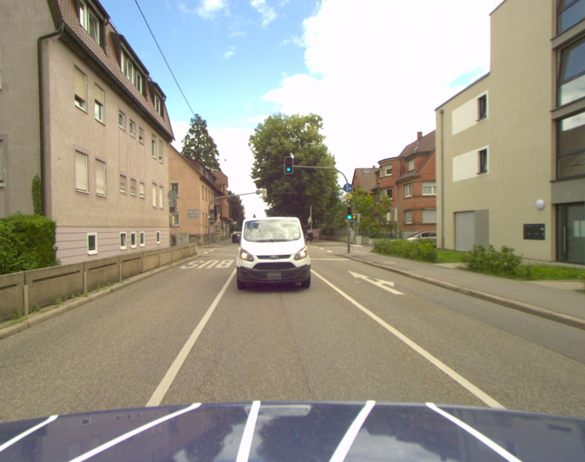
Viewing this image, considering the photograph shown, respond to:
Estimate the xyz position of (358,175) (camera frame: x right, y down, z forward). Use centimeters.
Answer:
(1209, -1060, 6618)

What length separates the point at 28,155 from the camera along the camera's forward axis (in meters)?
9.01

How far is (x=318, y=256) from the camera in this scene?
71.5 feet

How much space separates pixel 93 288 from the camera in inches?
325

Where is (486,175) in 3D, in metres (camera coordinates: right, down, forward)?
(10.02, -2.90, 19.01)

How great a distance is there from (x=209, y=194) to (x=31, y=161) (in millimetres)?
31126

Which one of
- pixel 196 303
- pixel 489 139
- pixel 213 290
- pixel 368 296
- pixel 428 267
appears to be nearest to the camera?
pixel 196 303

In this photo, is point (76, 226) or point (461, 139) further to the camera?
point (461, 139)

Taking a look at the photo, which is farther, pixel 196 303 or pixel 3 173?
pixel 3 173

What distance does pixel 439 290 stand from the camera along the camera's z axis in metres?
9.93

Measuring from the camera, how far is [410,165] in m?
38.7

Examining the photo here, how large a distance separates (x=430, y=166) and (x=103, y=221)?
32660 mm

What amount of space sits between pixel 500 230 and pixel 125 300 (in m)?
17.6

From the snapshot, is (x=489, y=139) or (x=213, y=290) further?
(x=489, y=139)

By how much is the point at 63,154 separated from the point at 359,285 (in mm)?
9990

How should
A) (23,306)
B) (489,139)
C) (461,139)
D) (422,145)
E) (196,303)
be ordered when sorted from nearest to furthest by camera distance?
(23,306) → (196,303) → (489,139) → (461,139) → (422,145)

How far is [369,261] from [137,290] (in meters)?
11.5

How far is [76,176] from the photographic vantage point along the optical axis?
34.7 ft

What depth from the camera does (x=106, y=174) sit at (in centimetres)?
1272

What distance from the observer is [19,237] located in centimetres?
771

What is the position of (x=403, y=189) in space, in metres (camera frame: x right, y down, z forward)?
(11.97, -4.57, 39.18)

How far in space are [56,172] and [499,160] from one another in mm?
19317

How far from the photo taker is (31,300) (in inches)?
232
